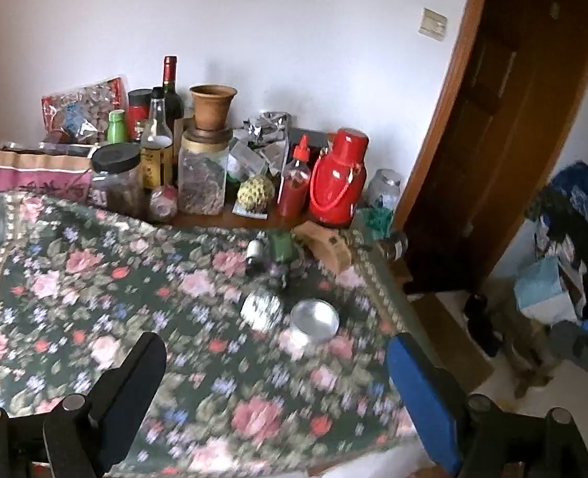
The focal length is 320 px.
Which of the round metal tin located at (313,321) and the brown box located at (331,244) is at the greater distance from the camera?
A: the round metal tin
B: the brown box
B
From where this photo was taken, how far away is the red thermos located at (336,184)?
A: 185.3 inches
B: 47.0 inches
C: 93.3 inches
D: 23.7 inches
D
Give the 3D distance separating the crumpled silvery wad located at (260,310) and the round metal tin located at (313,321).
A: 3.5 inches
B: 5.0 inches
A
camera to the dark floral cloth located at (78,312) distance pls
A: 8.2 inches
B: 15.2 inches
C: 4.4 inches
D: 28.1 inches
B
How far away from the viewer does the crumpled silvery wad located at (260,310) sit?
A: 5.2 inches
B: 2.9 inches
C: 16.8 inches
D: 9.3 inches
C
